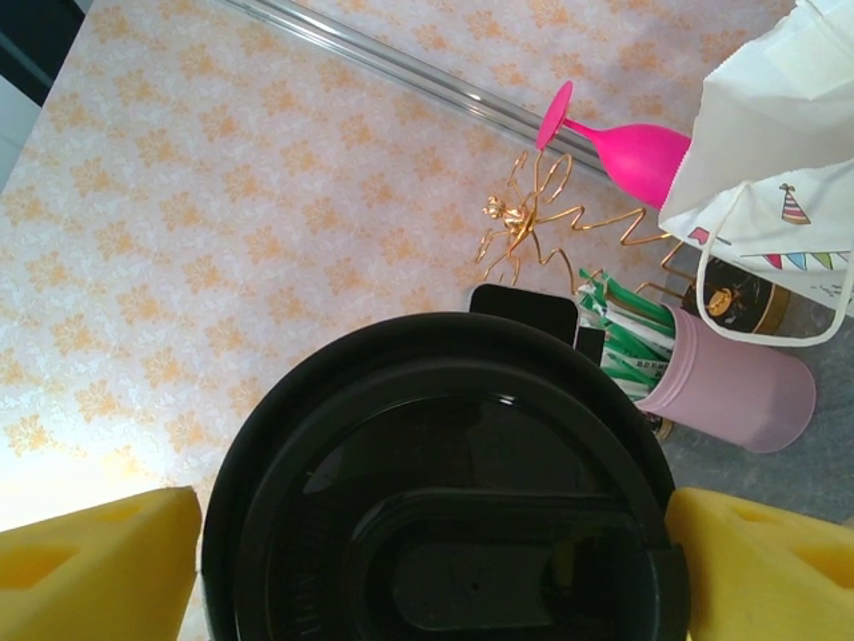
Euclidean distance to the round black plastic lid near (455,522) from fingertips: 1.1 cm.
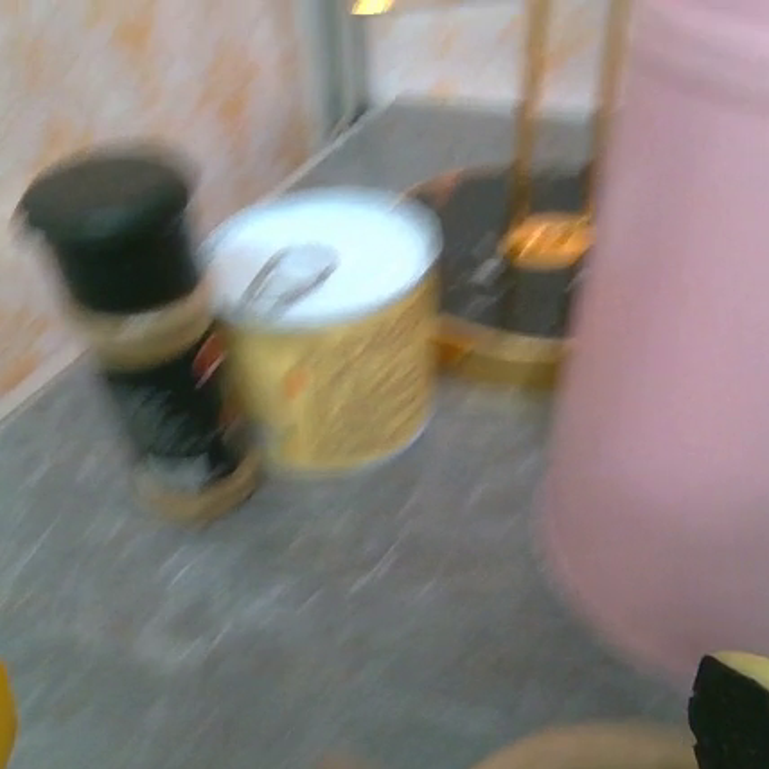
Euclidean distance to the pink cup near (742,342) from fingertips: 8.7 cm.
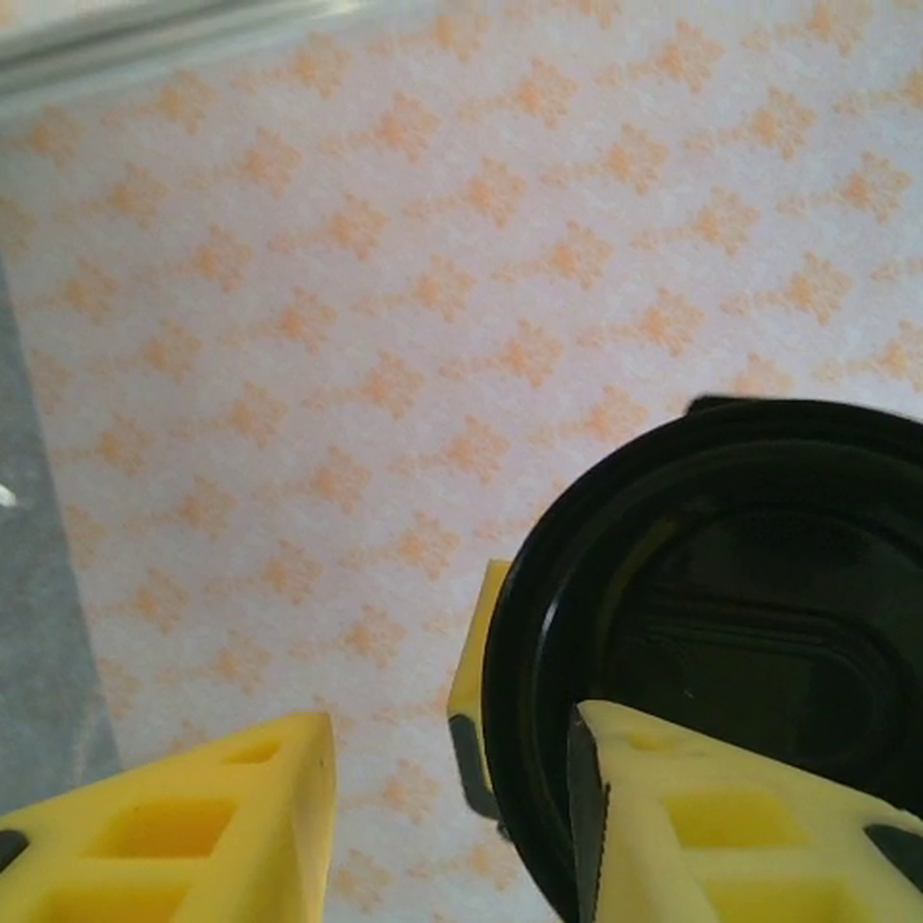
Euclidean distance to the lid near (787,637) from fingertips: 5.6 cm.
